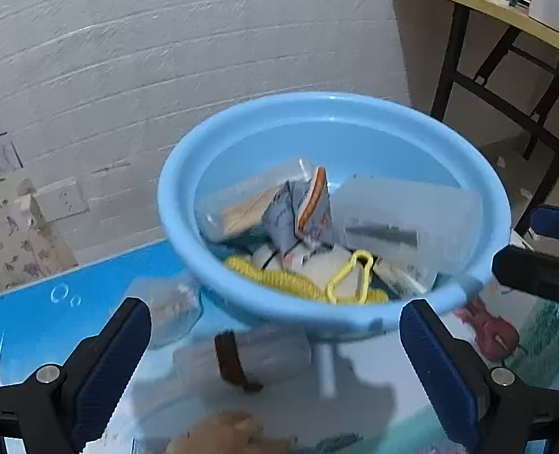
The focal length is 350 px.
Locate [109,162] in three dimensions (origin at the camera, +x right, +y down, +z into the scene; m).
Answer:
(-0.374, -0.139, 0.690)

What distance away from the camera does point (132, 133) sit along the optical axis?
0.671 meters

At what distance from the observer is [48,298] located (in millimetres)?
267

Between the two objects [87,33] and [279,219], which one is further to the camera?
[87,33]

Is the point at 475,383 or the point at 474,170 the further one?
the point at 474,170

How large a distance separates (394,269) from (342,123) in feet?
0.584

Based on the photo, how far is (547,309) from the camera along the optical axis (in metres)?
0.250

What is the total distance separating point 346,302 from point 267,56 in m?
0.641

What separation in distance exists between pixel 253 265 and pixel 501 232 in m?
0.161

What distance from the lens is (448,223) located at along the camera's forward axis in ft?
0.660

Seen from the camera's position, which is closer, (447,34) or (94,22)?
(94,22)

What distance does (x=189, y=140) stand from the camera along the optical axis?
10.56 inches

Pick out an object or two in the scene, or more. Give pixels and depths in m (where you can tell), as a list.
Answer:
- snack packet (300,214): 0.192 m
- frosted plastic box (407,219): 0.215 m
- dark band (229,359)
- light blue basin (391,118): 0.316 m
- small clear packet (170,309)
- yellow coiled cord (300,278)

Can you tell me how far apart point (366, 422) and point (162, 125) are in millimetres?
674

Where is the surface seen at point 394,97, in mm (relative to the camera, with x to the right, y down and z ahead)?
(336, -369, 913)

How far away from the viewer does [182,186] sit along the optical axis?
9.61 inches

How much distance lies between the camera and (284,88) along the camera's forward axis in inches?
29.66

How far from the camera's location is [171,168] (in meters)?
0.240
